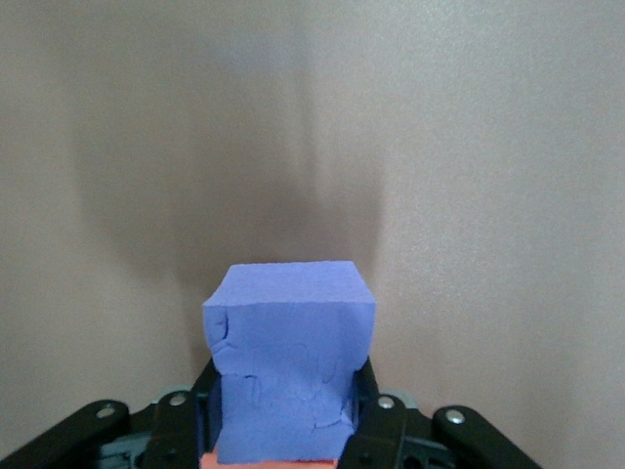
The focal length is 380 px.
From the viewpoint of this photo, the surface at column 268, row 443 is 13.3 cm away.
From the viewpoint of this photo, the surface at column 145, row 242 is 18.9 cm away.
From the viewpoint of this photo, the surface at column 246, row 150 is 17.4 cm away.
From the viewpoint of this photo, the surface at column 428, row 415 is 20.0 cm away.
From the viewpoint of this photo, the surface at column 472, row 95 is 16.1 cm away.
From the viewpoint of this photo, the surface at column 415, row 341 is 19.1 cm away.
